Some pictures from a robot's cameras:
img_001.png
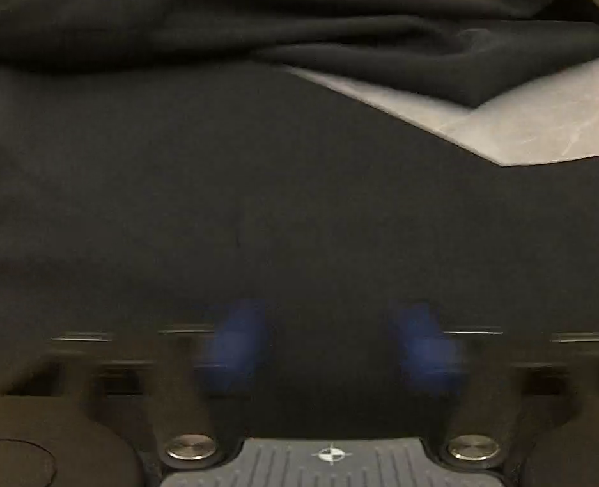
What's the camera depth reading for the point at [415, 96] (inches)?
10.8 in or so.
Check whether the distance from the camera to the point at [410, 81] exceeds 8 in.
yes
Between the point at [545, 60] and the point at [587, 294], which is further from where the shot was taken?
The point at [545, 60] is farther.
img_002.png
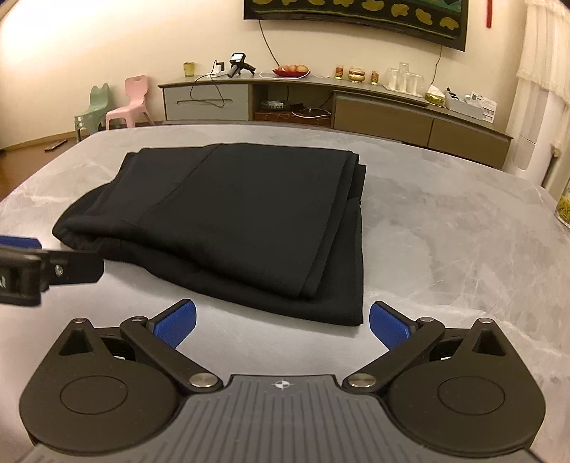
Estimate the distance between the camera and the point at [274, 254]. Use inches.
Approximately 9.1 in.
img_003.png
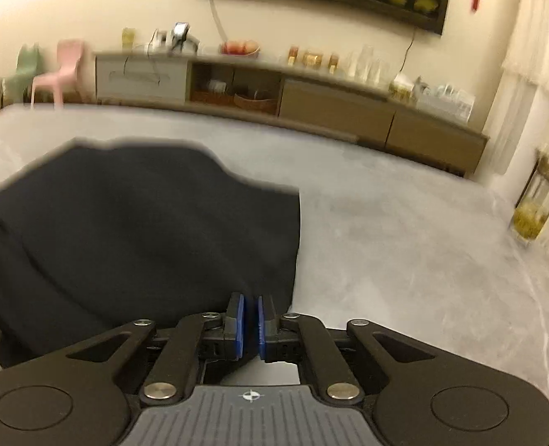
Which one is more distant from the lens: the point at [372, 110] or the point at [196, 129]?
I'd go with the point at [372, 110].
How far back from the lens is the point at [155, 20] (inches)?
63.7 in or so.
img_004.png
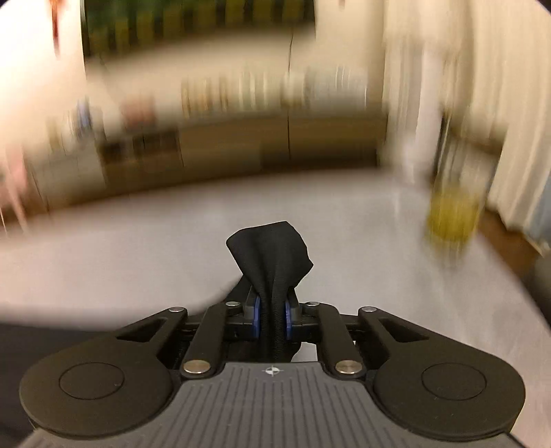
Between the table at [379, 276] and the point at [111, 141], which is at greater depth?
The point at [111, 141] is further.
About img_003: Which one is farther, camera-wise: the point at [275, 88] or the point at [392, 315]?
The point at [275, 88], it's more distant.
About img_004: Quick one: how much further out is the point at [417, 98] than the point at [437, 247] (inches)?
Close to 36.8 in.
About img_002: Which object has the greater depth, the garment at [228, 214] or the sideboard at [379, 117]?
The sideboard is further away.
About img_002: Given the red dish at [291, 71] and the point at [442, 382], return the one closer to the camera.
The point at [442, 382] is closer to the camera.
